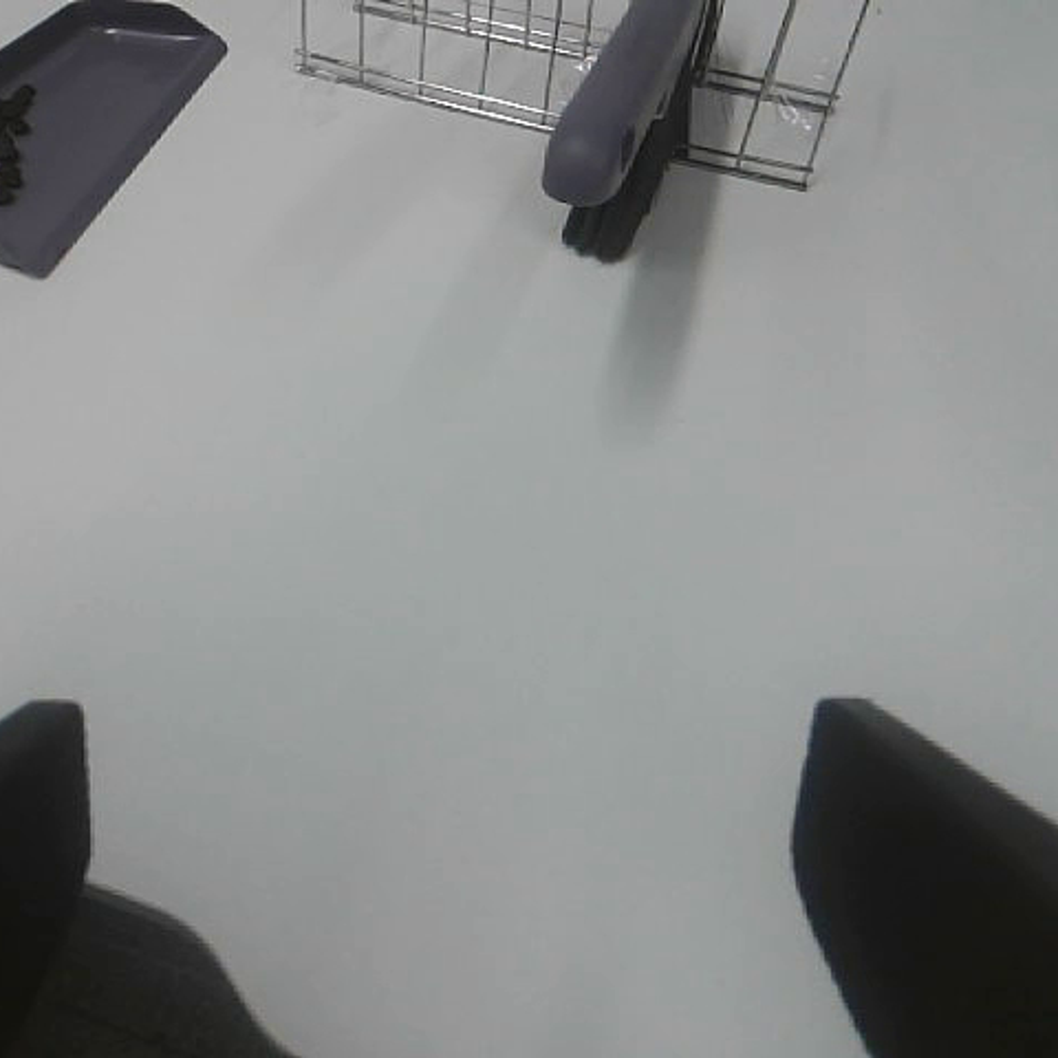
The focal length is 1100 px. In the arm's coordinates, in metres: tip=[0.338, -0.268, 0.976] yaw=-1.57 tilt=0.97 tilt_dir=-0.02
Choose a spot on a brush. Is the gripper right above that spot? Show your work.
Brush: pixel (629, 98)
Spot straight below the gripper: below the image
Offset right in the image ~ 0.080 m
Offset up in the image ~ 0.316 m
Image right, in the arm's axes = (cos(yaw), sin(yaw)) = (cos(-1.57), sin(-1.57)) = (0.001, -1.000)
Image up, in the arm's axes = (-sin(yaw), cos(yaw)) = (1.000, 0.001)
Move = offset right * image right + offset up * image up = 0.080 * (0.001, -1.000) + 0.316 * (1.000, 0.001) = (0.316, -0.080) m
Goal = tip + move = (0.338, -0.268) + (0.316, -0.080) = (0.654, -0.348) m
Distance to move = sqrt(0.316**2 + (-0.080)**2) = 0.326 m
Lined up (within 0.02 m)? 0.326 >= 0.02, so no
